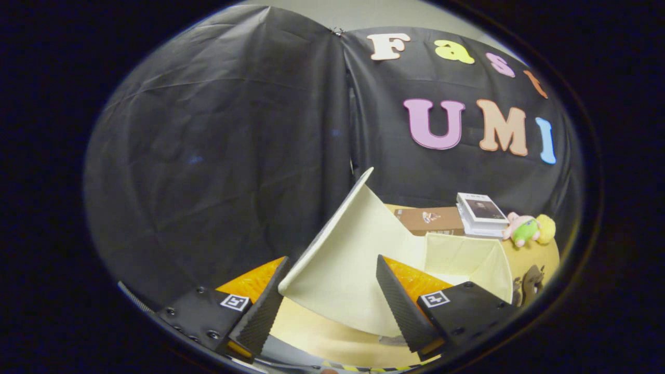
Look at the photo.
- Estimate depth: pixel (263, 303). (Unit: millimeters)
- It's 68 millimeters away.
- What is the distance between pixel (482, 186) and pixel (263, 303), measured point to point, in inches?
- Close to 41.8 inches.
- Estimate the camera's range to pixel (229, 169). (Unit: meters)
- It's about 0.422 meters away.
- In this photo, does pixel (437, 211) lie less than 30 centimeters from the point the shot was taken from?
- No.
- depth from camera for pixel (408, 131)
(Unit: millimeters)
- Looks like 826 millimeters.
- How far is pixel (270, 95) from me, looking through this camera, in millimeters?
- 474 millimeters from the camera.
